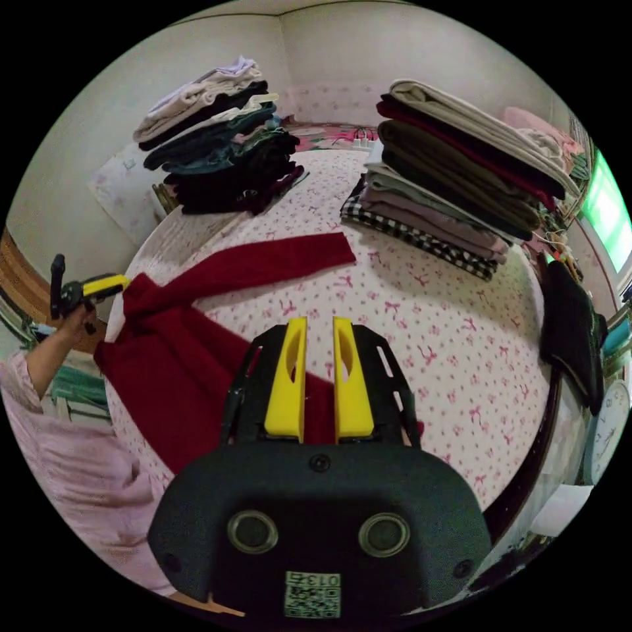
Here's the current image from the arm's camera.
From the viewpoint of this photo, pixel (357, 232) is three hundred sixty-two millimetres away.
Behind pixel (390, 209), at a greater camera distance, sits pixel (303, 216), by ninety-five millimetres.
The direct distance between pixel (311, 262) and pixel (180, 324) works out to two hundred sixty-nine millimetres.
